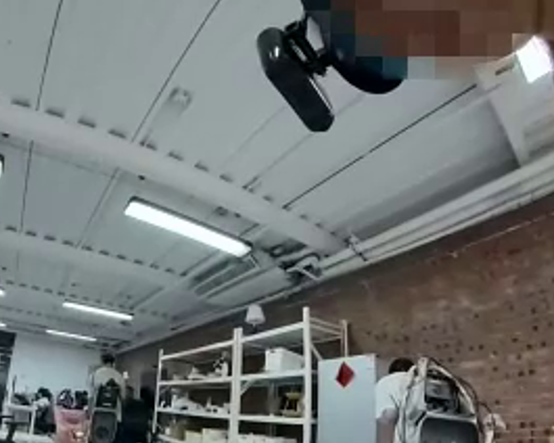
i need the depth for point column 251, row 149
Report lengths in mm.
2621

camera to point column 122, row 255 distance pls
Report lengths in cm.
381.4

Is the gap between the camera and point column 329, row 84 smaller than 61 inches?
No

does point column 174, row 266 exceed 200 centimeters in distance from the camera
Yes

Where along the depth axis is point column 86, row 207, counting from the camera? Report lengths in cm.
291.8

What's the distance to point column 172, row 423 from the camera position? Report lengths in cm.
374.2

